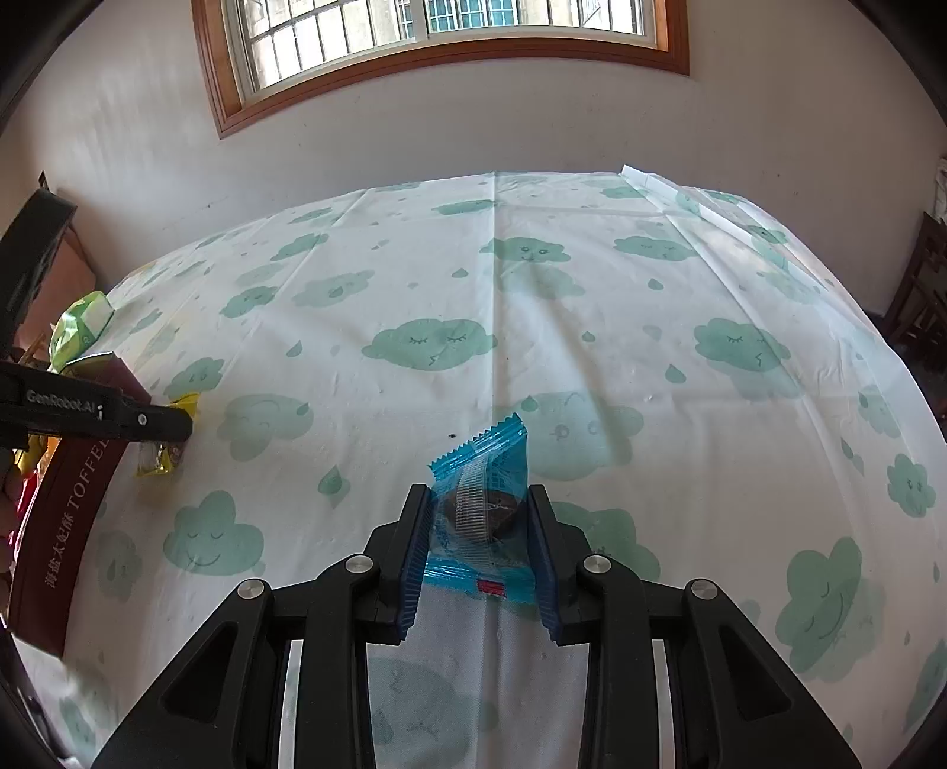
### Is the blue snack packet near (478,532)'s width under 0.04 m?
Yes

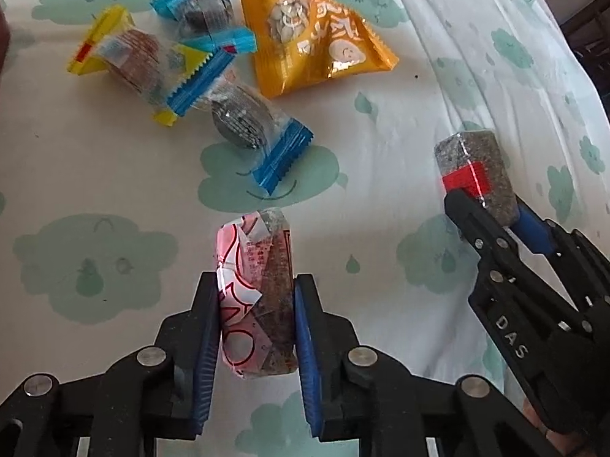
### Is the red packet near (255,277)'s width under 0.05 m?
Yes

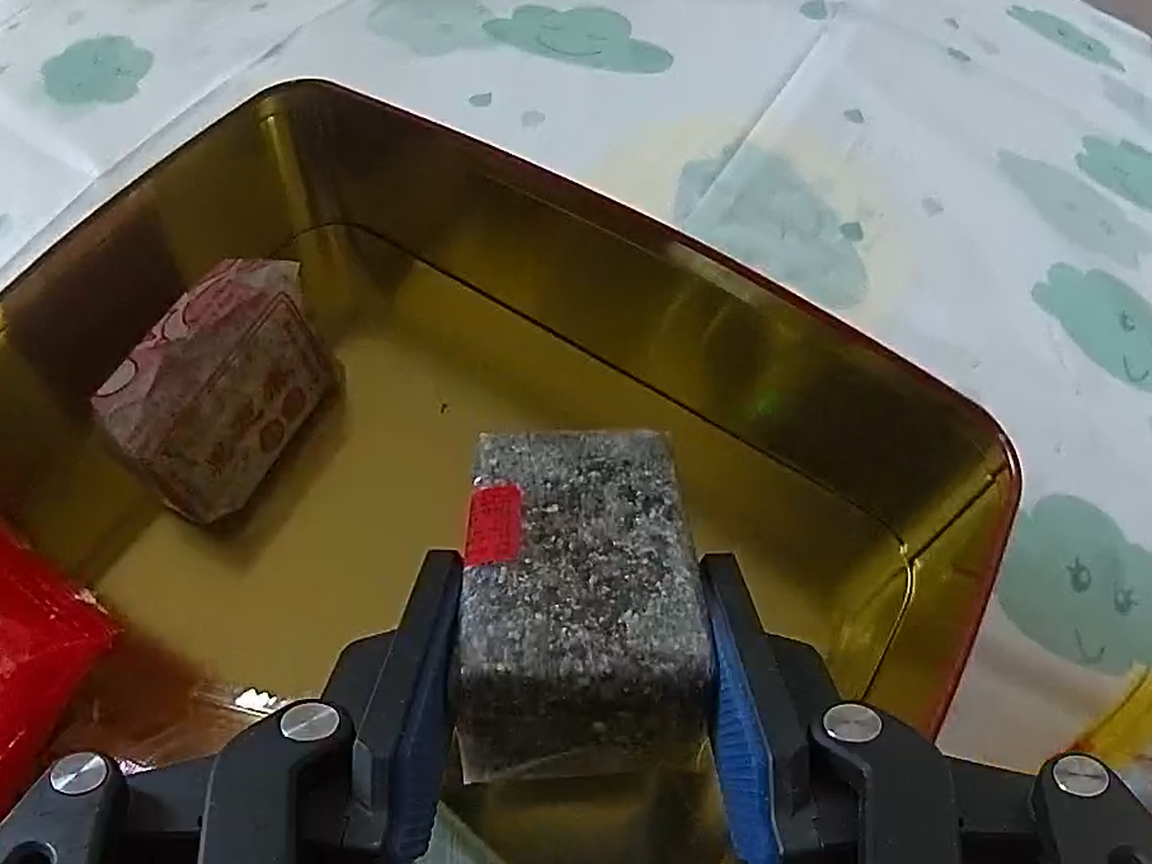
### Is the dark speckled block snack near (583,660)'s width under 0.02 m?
No

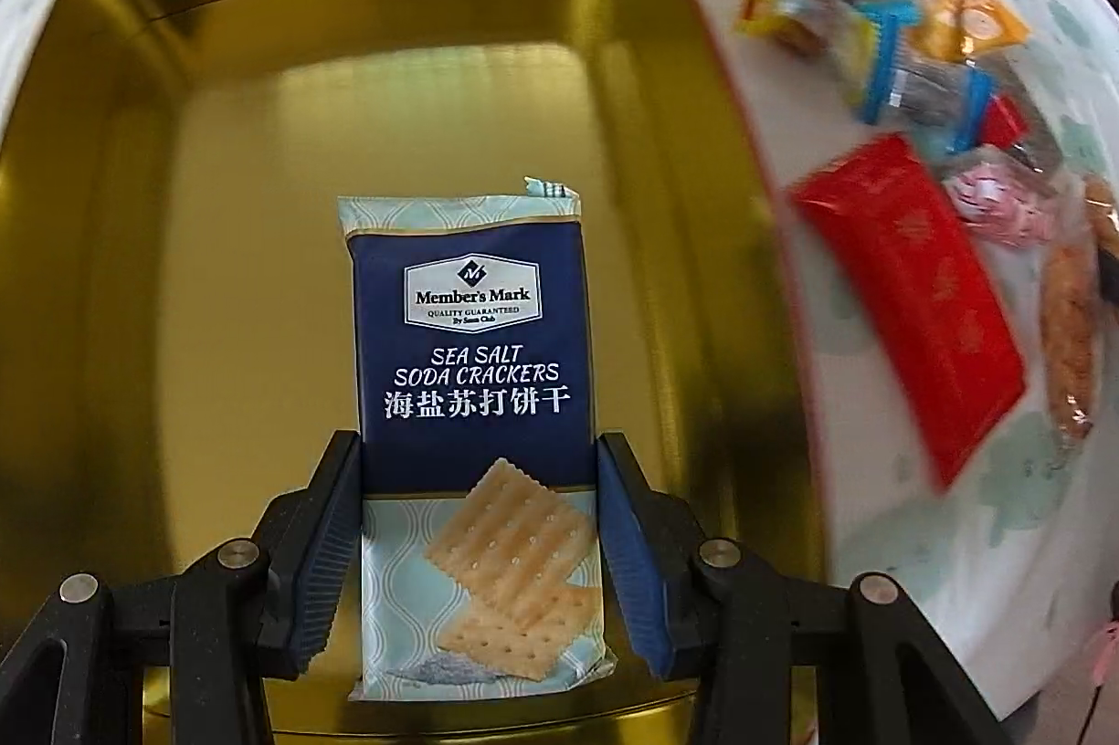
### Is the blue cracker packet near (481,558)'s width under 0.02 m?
No

